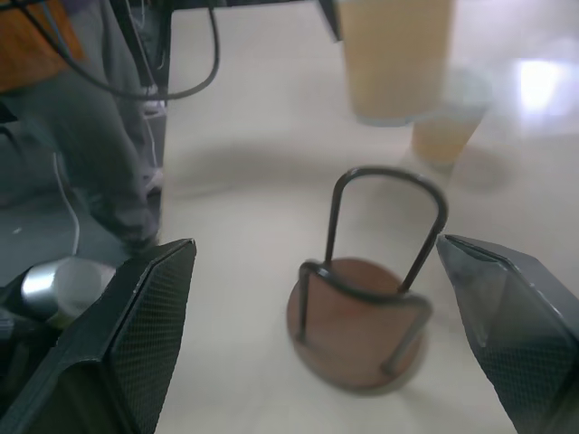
**Question:** What's nearer the camera in this picture, pixel (234, 181) or pixel (558, 303)? Answer in a sentence.
**Answer:** Of pixel (234, 181) and pixel (558, 303), the one in front from the camera's view is pixel (558, 303).

**Question:** distance camera the table near (245, 181)
Answer in a sentence.
**Answer:** From the lens, the table near (245, 181) is about 38.3 cm away.

**Question:** What's the distance from my viewpoint to pixel (521, 288)? Answer in a sentence.
**Answer:** In this image, the depth of pixel (521, 288) is roughly 6.8 cm.

